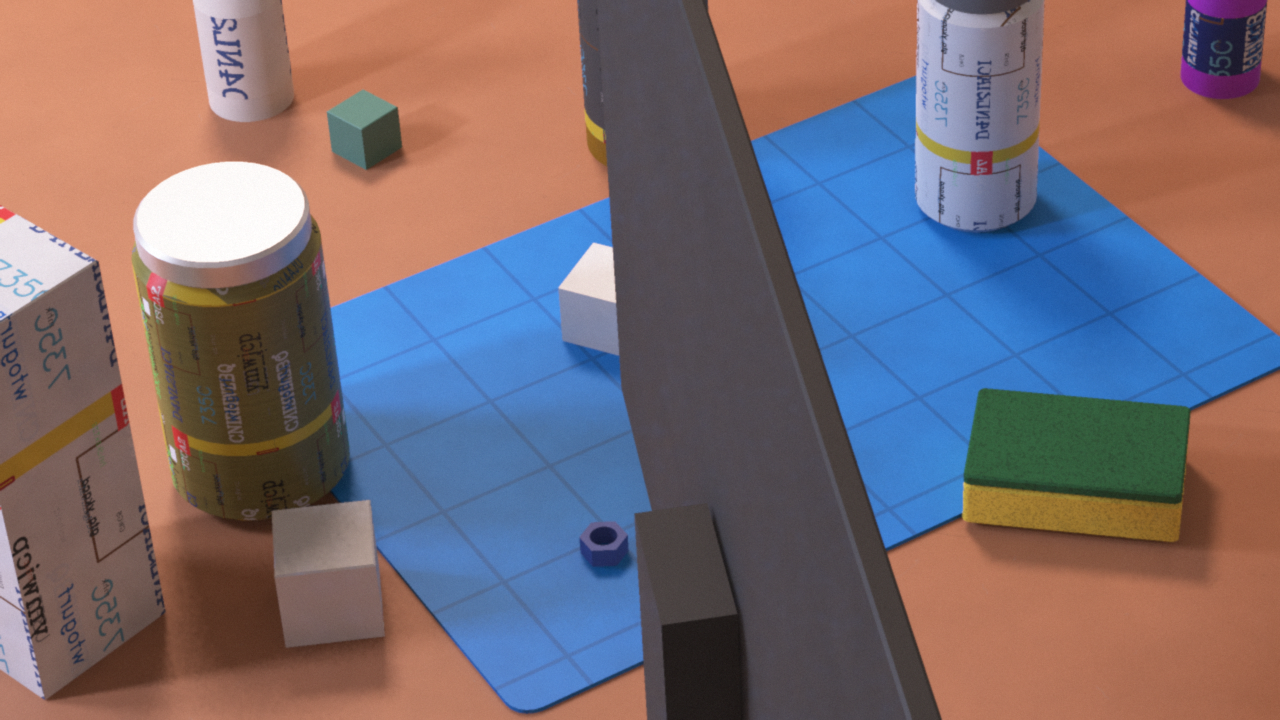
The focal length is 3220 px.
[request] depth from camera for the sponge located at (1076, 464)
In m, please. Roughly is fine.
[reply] 1.5 metres.
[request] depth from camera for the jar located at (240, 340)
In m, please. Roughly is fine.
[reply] 1.4 metres.
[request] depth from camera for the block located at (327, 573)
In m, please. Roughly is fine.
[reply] 1.4 metres.
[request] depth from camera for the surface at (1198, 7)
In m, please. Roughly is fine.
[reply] 1.7 metres.
